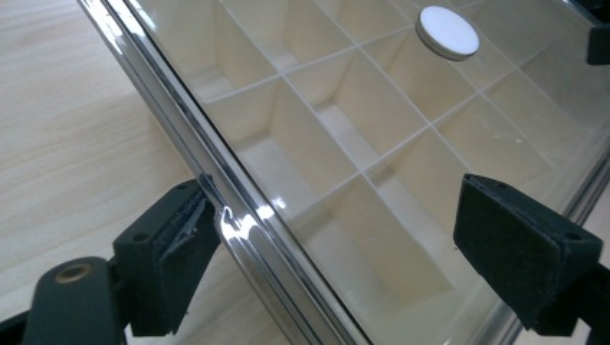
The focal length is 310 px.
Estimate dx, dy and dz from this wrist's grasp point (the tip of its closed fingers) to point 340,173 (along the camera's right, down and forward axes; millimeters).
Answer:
(8, -7, 43)

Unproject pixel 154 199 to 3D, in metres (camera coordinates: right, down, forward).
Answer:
(-0.078, 0.014, 0.162)

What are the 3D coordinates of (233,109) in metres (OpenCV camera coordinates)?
(-0.036, -0.032, 0.156)

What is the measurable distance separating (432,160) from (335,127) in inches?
2.64

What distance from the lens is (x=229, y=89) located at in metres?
0.20

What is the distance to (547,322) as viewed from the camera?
0.07 metres

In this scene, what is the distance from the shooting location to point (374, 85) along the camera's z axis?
0.615 ft

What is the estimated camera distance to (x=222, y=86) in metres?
0.20

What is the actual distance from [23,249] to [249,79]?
0.13 metres

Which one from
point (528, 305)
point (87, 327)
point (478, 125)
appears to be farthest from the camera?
point (478, 125)

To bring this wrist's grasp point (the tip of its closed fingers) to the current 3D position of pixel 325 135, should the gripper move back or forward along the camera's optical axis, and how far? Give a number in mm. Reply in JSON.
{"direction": "forward", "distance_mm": 38}

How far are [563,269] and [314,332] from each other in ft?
0.17

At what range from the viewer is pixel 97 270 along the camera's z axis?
0.06 meters

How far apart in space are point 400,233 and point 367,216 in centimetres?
1.9

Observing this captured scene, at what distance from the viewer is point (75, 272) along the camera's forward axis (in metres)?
0.06

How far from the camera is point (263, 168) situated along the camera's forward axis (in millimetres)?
183

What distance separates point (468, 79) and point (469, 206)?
0.473 feet

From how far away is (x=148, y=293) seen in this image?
0.210ft

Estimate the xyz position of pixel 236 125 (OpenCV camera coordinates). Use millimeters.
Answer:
(-38, -26, 171)

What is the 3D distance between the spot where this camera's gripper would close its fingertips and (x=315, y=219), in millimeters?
66

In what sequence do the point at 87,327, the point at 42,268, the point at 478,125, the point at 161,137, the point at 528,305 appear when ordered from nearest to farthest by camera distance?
1. the point at 87,327
2. the point at 528,305
3. the point at 42,268
4. the point at 161,137
5. the point at 478,125

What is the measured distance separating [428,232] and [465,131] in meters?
0.08

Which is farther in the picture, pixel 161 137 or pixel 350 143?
pixel 350 143

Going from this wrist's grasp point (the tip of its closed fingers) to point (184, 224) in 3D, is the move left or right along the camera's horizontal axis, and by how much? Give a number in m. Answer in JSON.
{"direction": "left", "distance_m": 0.039}

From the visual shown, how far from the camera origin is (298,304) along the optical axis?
0.07 metres

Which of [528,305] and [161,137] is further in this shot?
[161,137]

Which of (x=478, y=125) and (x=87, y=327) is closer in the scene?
(x=87, y=327)
